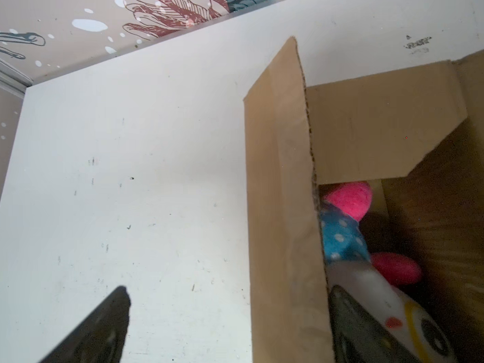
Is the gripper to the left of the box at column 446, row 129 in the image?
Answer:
yes
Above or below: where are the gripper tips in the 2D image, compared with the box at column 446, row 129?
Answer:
In the 2D image, the gripper tips are below the box at column 446, row 129.
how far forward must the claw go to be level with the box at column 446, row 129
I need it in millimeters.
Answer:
About 64 mm along the axis.
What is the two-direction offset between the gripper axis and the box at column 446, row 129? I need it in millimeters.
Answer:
Shift 129 mm to the right and 45 mm up.
